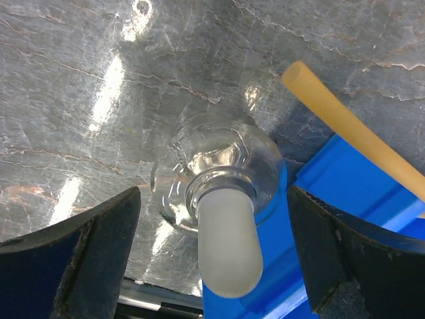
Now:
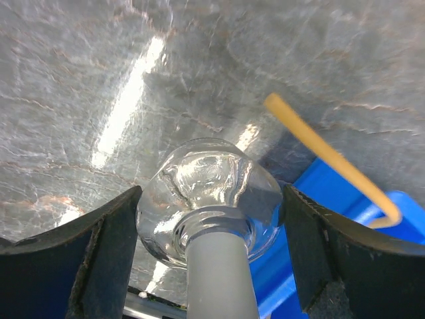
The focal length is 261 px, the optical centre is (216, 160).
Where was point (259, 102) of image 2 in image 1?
[267, 63]
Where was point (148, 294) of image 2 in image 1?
[144, 283]
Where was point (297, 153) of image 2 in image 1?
[313, 128]
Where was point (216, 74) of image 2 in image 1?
[210, 26]
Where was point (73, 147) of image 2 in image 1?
[34, 128]
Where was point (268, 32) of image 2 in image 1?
out of view
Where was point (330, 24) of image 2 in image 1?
out of view
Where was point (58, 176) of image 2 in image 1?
[21, 163]
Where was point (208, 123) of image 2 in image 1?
[203, 93]
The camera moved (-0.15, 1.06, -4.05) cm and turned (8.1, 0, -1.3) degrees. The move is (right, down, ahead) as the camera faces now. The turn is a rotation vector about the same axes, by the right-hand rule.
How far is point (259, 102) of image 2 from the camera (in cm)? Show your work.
Same point in image 1: (267, 63)
Lens distortion: small
With the camera's turn undone = (267, 63) rotated by (-8.1, 0, 1.3) degrees = (267, 104)
Disparity in x = 267 - 259 = 8 px, too small to triangulate
Estimated depth ≈ 21.1 cm
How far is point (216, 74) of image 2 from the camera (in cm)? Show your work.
Same point in image 1: (210, 26)
Lens distortion: small
With the camera's turn undone = (210, 26) rotated by (-8.1, 0, 1.3) degrees = (213, 70)
Disparity in y = 70 - 74 = -4 px, too small to triangulate
Estimated depth ≈ 19.9 cm
